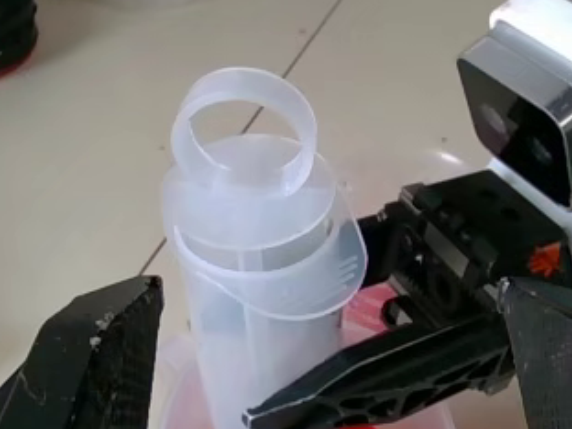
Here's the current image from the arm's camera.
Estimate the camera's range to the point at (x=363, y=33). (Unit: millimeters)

Roughly 589 mm.

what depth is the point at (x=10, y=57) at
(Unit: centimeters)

It's roughly 52.7 cm from the lens.

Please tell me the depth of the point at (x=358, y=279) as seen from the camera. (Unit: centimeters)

About 17.0 cm from the camera.

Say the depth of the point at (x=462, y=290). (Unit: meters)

Close to 0.205 m.

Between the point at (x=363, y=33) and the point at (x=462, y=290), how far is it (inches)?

Looks like 16.5 in.

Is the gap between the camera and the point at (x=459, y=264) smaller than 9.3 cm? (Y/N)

N.

